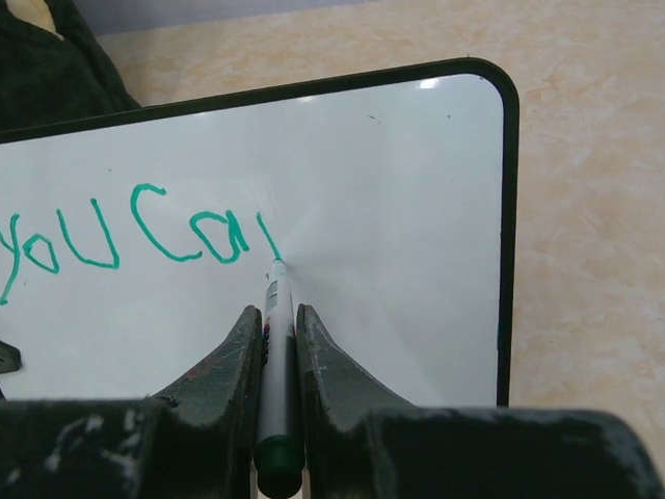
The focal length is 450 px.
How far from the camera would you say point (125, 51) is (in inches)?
21.97

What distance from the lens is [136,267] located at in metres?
0.22

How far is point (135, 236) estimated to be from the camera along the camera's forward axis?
210 millimetres

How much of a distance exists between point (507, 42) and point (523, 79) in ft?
0.19

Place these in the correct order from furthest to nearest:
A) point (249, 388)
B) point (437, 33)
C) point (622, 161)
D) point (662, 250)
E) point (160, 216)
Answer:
point (437, 33), point (622, 161), point (662, 250), point (160, 216), point (249, 388)

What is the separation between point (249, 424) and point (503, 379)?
170mm

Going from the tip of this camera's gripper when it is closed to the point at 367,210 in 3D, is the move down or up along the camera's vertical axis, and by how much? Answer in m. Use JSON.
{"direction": "up", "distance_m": 0.038}

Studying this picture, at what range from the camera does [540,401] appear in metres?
0.29

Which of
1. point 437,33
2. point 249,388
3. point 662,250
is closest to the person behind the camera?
point 249,388

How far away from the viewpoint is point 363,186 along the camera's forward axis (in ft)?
0.63

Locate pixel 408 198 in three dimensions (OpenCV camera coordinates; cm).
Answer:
(3.1, -2.1, 19.1)

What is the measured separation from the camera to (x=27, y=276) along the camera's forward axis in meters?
0.23

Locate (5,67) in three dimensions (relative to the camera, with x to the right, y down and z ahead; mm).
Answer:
(-278, -155, 357)

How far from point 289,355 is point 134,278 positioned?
0.14 m

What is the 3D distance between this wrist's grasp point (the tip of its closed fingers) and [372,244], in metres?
0.07

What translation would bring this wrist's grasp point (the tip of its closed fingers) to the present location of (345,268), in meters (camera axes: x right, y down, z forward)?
(0.022, -0.013, 0.059)

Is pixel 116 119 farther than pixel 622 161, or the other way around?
pixel 622 161

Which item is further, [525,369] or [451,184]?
[525,369]

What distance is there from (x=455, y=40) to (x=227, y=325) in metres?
0.41

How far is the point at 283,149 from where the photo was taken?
0.19 meters

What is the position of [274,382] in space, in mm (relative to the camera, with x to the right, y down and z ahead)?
(-13, 30, 102)

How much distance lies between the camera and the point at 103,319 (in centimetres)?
23.2

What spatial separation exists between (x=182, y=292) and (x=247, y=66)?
0.37 meters

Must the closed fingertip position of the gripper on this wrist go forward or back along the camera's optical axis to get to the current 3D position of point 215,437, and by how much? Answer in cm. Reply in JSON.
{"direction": "back", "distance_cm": 9.8}

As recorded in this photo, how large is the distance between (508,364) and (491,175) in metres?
0.09

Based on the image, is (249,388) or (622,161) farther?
(622,161)

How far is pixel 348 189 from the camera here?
19.2cm
